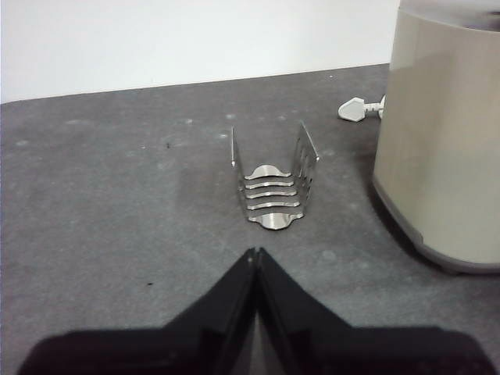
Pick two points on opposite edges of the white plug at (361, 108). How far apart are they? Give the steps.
Real size ≈ 2.9 cm
Opposite edges: (361, 98), (362, 118)
Size in the image = √((362 − 361)² + (118 − 98)²) = 20 px
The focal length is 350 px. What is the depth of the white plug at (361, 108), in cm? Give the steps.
Depth = focal length × real size ÷ size in the image = 350 × 2.9 ÷ 20 = 50.8 cm
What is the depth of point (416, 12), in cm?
23.1
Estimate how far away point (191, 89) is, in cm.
68.5
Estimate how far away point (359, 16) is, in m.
0.705
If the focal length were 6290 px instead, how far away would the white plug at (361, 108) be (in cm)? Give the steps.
Depth = focal length × real size ÷ size in the image = 6290 × 2.9 ÷ 20 = 912.0 cm
